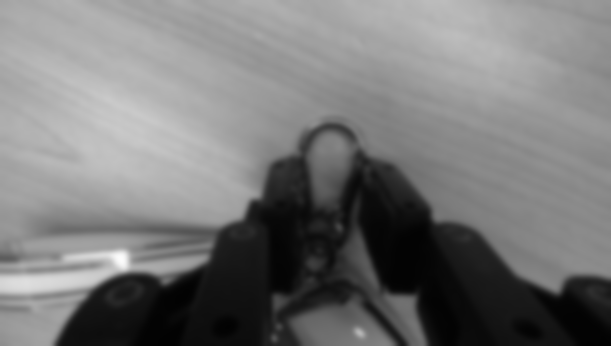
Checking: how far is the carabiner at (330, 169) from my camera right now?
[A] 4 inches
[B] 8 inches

[A]

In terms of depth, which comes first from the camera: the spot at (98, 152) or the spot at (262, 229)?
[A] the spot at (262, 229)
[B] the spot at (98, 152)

[A]

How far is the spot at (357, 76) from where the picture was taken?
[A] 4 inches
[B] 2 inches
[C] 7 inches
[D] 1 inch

[A]

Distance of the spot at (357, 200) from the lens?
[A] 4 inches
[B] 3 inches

[A]

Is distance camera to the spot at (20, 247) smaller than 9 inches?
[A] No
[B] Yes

[B]

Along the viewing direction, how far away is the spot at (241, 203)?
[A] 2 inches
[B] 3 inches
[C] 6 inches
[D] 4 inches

[D]

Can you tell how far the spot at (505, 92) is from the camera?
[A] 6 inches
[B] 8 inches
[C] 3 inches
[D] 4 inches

[D]

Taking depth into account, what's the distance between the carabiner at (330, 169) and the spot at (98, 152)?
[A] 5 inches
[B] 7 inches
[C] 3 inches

[C]

